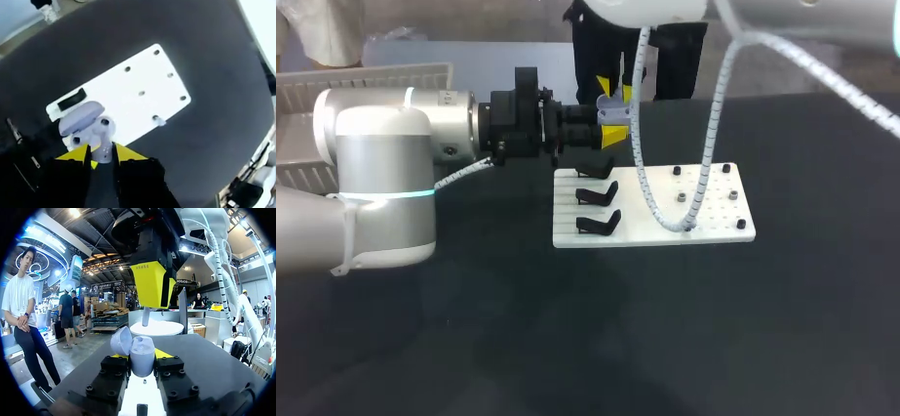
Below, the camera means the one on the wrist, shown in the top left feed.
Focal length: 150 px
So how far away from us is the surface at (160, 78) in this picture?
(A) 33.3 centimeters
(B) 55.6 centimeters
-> (A) 33.3 centimeters
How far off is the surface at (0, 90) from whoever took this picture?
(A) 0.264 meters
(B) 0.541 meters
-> (A) 0.264 meters
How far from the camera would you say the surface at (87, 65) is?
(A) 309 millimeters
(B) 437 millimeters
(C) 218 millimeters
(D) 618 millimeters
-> (A) 309 millimeters
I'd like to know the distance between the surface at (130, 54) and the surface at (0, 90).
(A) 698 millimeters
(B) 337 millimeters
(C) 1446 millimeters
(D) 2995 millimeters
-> (B) 337 millimeters
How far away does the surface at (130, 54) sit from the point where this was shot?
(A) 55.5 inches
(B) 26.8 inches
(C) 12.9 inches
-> (C) 12.9 inches
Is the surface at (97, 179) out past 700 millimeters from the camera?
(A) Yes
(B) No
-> (B) No
